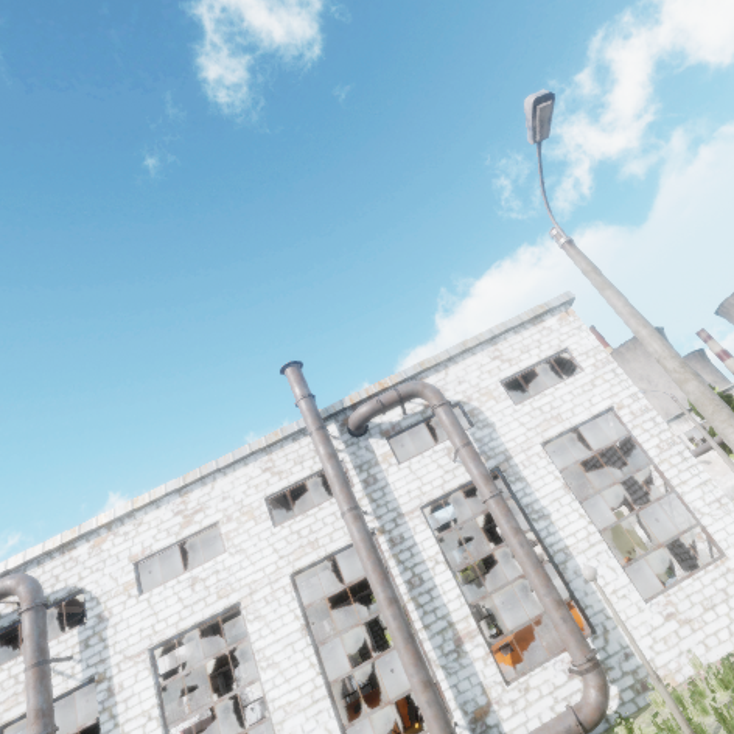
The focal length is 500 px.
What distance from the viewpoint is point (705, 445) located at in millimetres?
36240

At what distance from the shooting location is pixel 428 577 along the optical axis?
50.8ft

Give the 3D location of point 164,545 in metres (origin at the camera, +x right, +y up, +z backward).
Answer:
(-6.54, -5.72, -16.98)

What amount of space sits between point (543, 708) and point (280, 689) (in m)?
7.11

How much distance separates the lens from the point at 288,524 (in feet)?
54.8

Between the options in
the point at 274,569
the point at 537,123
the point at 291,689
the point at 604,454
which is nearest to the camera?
the point at 537,123

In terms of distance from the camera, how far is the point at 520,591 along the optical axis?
31.3 metres

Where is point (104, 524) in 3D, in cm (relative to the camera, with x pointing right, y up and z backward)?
(-865, -519, -1740)

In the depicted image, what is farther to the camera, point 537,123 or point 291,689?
point 291,689

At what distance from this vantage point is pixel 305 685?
14.8 meters

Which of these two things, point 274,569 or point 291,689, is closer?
point 291,689

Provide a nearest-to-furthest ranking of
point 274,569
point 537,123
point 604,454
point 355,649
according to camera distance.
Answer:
point 537,123, point 274,569, point 604,454, point 355,649

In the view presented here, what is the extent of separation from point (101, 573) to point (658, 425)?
61.2 ft

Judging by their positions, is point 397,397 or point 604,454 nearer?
point 397,397

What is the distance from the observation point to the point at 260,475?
57.5ft

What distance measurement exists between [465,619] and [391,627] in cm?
238

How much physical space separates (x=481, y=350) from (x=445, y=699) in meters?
10.6

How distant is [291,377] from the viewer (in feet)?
57.6

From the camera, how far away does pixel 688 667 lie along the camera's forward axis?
13689 millimetres

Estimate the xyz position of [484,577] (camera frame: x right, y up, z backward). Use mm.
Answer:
(16894, -29890, -73510)

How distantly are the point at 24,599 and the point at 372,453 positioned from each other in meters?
11.0

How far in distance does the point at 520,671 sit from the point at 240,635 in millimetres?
21534

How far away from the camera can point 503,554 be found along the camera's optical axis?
3230 centimetres
